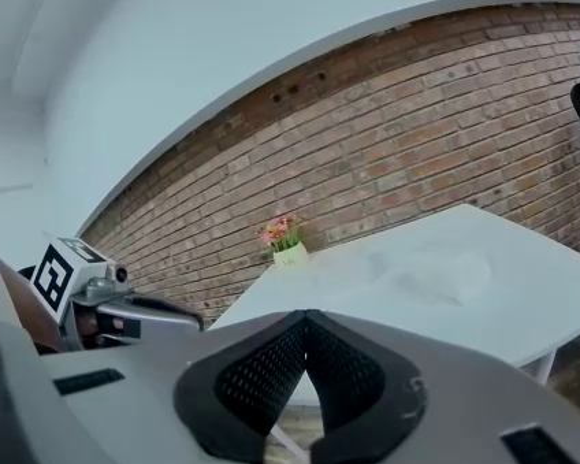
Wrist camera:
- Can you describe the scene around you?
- I'm looking across a pale table towards a brick wall, with a small pot of flowers standing near the wall. On the left is a device carrying a patterned cube, and my own dark gripper fingers are at the bottom of the view.
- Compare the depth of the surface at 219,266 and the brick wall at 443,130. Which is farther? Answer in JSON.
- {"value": "surface at 219,266"}
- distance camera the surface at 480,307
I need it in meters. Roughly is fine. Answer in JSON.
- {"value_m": 0.22}
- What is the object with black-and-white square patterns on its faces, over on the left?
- A cube with fiducial markers
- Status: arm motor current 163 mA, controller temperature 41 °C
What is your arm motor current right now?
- My arm motor current is 163 mA.
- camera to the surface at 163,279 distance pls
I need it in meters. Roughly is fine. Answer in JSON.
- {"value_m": 1.24}
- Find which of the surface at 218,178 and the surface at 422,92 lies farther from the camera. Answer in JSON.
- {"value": "surface at 218,178"}
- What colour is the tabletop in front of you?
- The tabletop is white.
